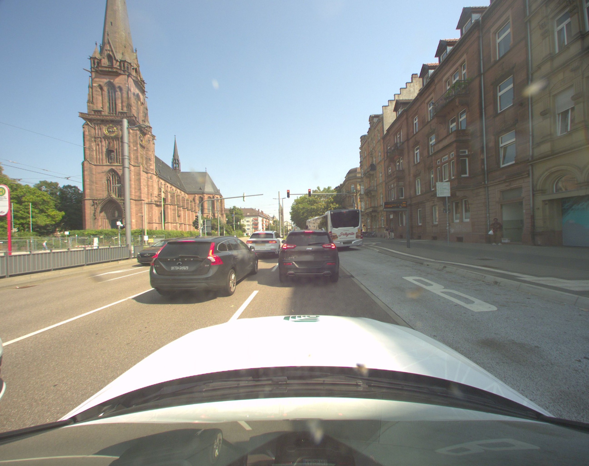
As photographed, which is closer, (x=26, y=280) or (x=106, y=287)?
(x=106, y=287)

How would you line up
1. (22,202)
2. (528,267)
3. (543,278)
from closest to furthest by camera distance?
(543,278) → (528,267) → (22,202)

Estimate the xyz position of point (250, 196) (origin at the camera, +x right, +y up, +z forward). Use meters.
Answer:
(-5.19, 3.74, 23.55)

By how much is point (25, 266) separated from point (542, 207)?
24768 mm

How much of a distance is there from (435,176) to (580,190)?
9.61m

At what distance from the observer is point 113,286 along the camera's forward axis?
6.93 meters

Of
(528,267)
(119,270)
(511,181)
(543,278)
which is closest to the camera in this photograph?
(543,278)

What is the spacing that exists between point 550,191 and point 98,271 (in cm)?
2419

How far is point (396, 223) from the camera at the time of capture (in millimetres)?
30917

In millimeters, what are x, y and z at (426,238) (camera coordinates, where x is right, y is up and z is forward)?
(13856, -701, 23881)

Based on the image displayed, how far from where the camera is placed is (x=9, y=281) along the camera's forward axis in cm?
807

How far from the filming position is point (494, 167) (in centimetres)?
1521

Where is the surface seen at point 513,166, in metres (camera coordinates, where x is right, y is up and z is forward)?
(13.47, 3.99, 13.80)

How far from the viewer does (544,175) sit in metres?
12.1

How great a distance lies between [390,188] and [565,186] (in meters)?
17.9

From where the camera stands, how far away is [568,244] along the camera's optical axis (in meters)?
11.8

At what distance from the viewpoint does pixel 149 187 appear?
214 feet

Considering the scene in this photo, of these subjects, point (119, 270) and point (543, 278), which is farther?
point (119, 270)

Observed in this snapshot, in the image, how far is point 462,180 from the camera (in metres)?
16.8

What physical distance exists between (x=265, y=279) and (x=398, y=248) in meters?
11.2

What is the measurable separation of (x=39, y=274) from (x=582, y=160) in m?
24.5

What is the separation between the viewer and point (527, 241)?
1311 centimetres

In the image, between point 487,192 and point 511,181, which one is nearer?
point 511,181
